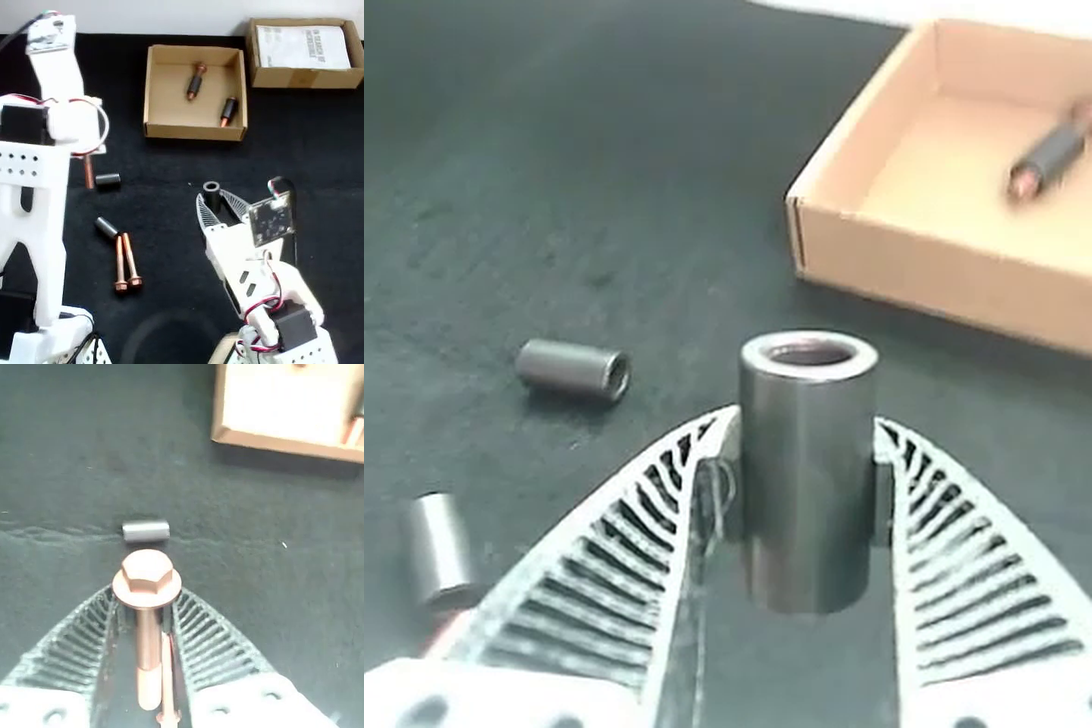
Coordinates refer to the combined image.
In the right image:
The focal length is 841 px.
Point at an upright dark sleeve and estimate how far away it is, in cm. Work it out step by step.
Location: (810, 465)
Endpoints: (812, 614), (816, 332)
Span in pixels = √((816 - 812)² + (614 - 332)²) = 282 px
Actual span ≈ 4.2 cm
Distance = focal length × actual span / span in pixels = 841 × 4.2 / 282 = 12.5 cm
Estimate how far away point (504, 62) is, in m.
0.473
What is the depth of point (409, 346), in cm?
32.1
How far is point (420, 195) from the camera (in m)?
0.387
